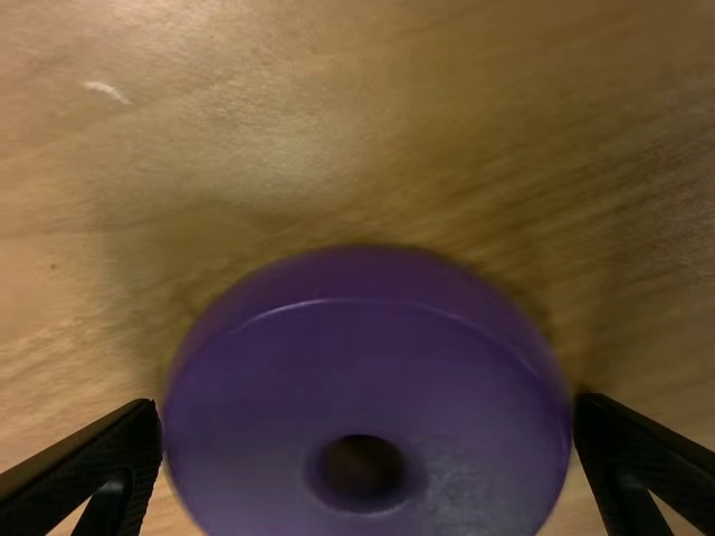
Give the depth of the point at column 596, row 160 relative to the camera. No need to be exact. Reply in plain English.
The estimated depth of the point at column 596, row 160 from the camera is 3 inches.
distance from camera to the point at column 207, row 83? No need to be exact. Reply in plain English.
The range from the camera to the point at column 207, row 83 is 3 inches.
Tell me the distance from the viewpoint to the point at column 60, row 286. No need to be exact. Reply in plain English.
Measured from the camera, the point at column 60, row 286 is 3 inches away.
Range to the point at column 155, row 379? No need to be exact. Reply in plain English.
The camera sees the point at column 155, row 379 at a depth of 4 inches.
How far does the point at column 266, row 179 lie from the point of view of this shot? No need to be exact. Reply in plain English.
Judging by eye, the point at column 266, row 179 is 3 inches from the camera.
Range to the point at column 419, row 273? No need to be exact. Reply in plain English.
From where the picture was taken, the point at column 419, row 273 is about 3 inches away.
